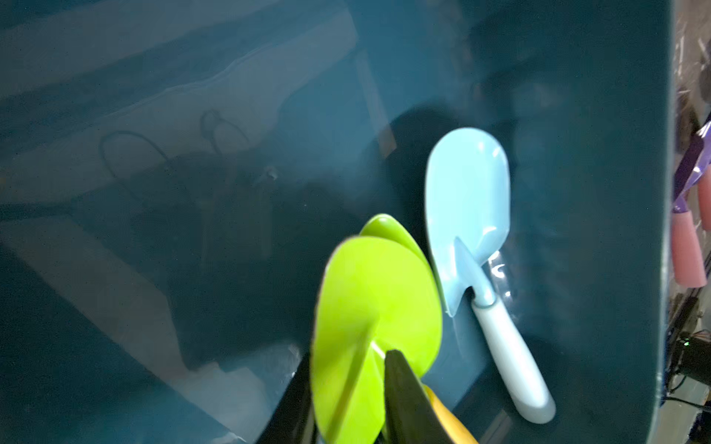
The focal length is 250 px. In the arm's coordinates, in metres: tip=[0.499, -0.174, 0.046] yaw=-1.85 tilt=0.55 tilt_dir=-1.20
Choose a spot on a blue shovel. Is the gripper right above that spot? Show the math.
Blue shovel: at (468, 200)
Going straight down, the gripper lands at: (330, 330)
Error right in the picture ~ 0.068 m
Error up in the picture ~ 0.055 m
Picture right, in the arm's axes = (cos(yaw), sin(yaw)) = (cos(-1.85), sin(-1.85)) = (-0.276, -0.961)
Picture up, in the arm's axes = (-sin(yaw), cos(yaw)) = (0.961, -0.276)
Move = error right * picture right + error up * picture up = 0.068 * (-0.276, -0.961) + 0.055 * (0.961, -0.276) = (0.034, -0.081) m
New position = tip + move = (0.499, -0.174) + (0.034, -0.081) = (0.533, -0.255) m
Distance to move = sqrt(0.034**2 + (-0.081)**2) = 0.088 m
Lined up (within 0.02 m)? 0.088 >= 0.02, so no
